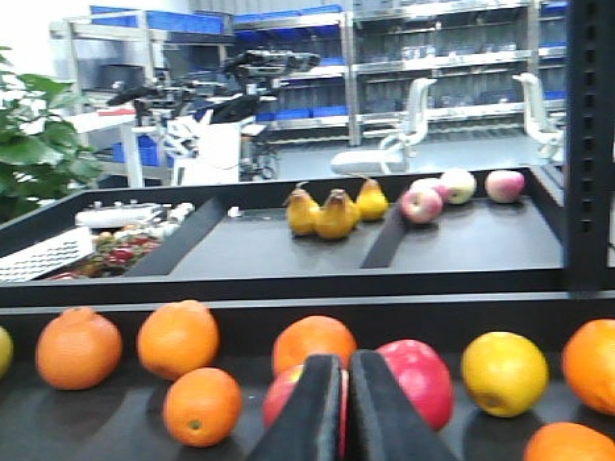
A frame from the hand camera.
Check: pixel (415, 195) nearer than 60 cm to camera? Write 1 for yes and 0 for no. 0
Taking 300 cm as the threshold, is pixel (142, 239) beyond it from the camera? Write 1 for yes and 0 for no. 0
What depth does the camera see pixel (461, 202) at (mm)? 1497 mm
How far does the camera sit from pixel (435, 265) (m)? 1.113 m
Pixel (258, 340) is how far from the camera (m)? 0.837 m
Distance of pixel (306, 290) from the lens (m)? 0.919 m
